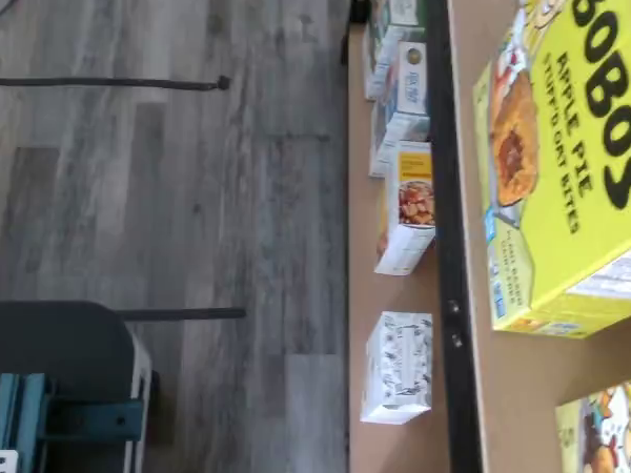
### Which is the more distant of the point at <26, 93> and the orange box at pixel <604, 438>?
the point at <26, 93>

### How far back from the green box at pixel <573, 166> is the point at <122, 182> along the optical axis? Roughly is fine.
906mm

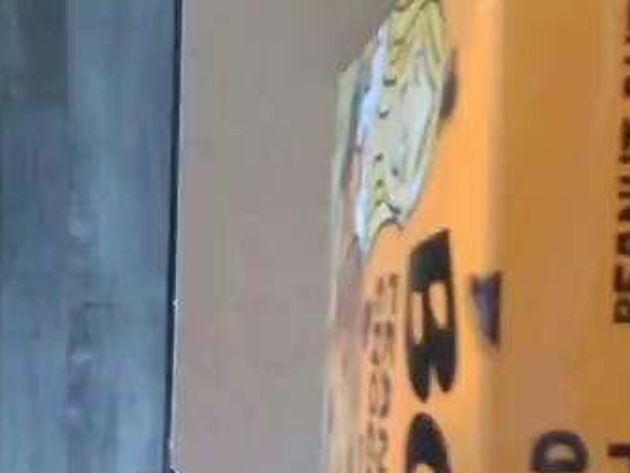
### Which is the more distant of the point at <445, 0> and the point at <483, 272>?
the point at <445, 0>

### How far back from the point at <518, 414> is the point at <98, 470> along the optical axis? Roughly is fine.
837mm

